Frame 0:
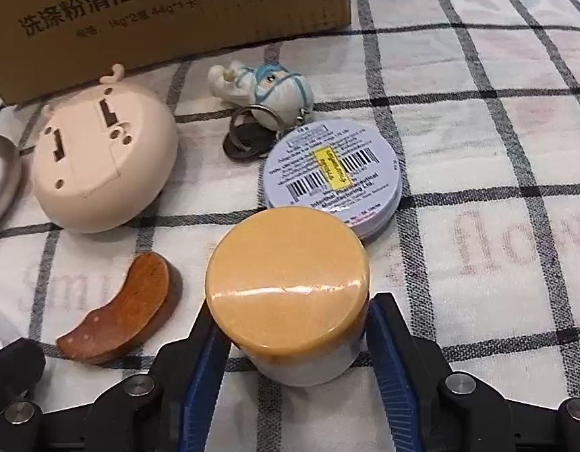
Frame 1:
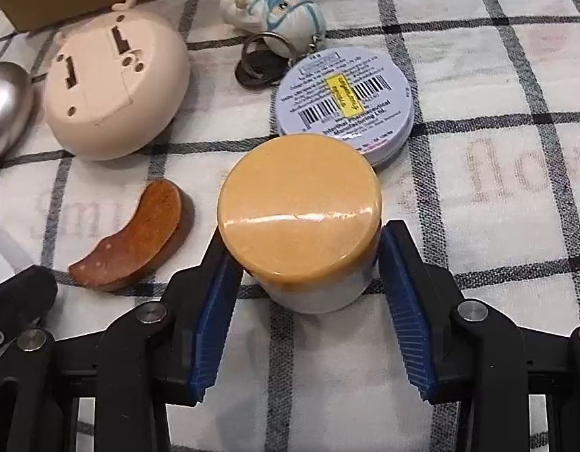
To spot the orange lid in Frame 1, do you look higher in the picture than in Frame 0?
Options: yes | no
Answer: yes
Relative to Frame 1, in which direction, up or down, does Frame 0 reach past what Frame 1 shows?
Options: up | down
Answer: up
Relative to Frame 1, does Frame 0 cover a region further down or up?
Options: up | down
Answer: up
